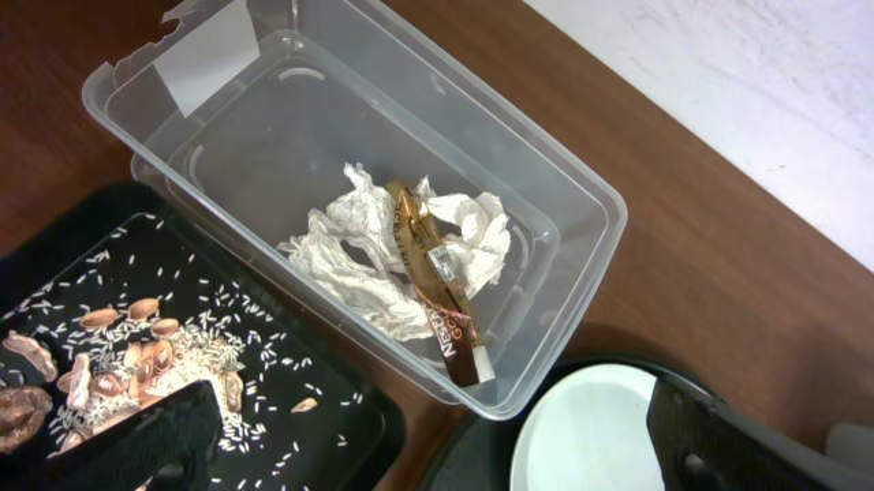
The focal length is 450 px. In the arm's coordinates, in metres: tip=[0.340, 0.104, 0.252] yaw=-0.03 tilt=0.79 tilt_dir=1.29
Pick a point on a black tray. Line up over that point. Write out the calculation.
Black tray: pixel (347, 435)
Spot straight below the gripper: (352, 389)
Error right in the image ≈ -0.001 m
Error up in the image ≈ -0.033 m
Image right, in the arm's axes = (cos(yaw), sin(yaw)) = (cos(-0.03), sin(-0.03)) = (1.000, -0.030)
Image up, in the arm's axes = (-sin(yaw), cos(yaw)) = (0.030, 1.000)
Move = error right × image right + error up × image up = -0.001 × (1.000, -0.030) + (-0.033) × (0.030, 1.000) = (-0.002, -0.033) m
New position = tip + move = (0.340, 0.104) + (-0.002, -0.033) = (0.338, 0.071) m
Length of the move = √((-0.002)² + (-0.033)²) = 0.033 m
Lined up before the move (within 0.02 m)? 0.033 ≥ 0.02, so no
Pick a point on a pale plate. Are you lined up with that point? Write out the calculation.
Pale plate: pixel (583, 445)
Spot straight below the gripper: (352, 389)
Error right in the image ≈ 0.193 m
Error up in the image ≈ -0.044 m
Image right, in the arm's axes = (cos(yaw), sin(yaw)) = (cos(-0.03), sin(-0.03)) = (1.000, -0.030)
Image up, in the arm's axes = (-sin(yaw), cos(yaw)) = (0.030, 1.000)
Move = error right × image right + error up × image up = 0.193 × (1.000, -0.030) + (-0.044) × (0.030, 1.000) = (0.192, -0.050) m
New position = tip + move = (0.340, 0.104) + (0.192, -0.050) = (0.532, 0.054) m
Length of the move = √(0.192² + (-0.050)²) = 0.198 m
Lined up (within 0.02 m)? 0.198 ≥ 0.02, so no
